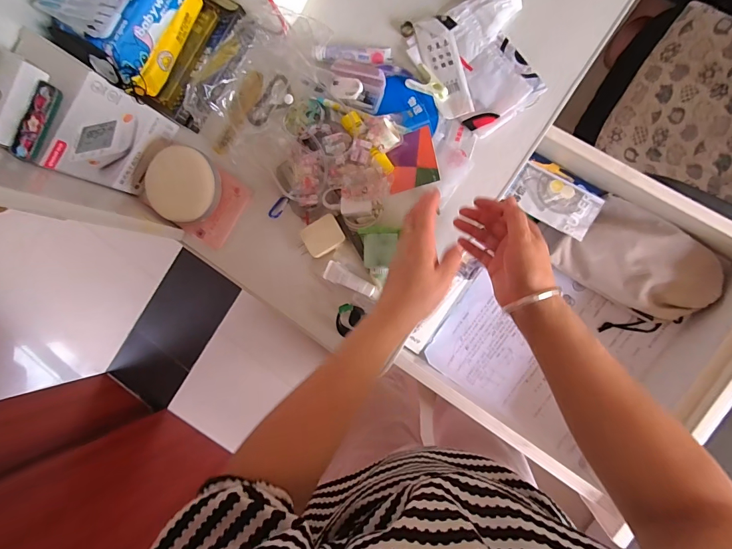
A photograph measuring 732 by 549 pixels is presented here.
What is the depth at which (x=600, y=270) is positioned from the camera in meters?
0.57

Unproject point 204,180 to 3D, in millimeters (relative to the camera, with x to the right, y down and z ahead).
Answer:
(-231, -134, 532)

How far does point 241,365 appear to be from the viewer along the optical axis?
4.496 feet

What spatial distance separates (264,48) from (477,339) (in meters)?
0.57

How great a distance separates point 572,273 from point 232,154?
1.833ft

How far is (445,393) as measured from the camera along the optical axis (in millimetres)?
557

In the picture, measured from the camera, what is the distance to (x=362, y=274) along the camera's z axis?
0.54m

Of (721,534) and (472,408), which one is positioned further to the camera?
(472,408)

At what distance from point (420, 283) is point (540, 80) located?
0.35 metres

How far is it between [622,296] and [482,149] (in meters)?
0.31

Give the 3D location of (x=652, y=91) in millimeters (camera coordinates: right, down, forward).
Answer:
(622, -397, 810)

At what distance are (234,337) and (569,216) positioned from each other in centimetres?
117.3

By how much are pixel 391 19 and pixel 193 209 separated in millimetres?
398

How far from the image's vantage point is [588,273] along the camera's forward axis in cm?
57.8

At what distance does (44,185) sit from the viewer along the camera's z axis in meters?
0.46

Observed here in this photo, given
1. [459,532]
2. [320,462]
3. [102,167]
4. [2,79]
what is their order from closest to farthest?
1. [459,532]
2. [320,462]
3. [2,79]
4. [102,167]

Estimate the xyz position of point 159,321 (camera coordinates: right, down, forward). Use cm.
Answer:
(-83.7, 19.0, 150.7)

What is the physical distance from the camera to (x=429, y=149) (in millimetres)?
498

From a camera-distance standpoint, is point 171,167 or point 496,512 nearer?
point 496,512

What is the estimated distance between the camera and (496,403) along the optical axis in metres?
0.63

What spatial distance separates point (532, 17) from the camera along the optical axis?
0.50 metres

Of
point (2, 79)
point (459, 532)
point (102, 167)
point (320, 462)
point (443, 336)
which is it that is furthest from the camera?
point (443, 336)

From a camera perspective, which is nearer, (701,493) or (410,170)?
(701,493)
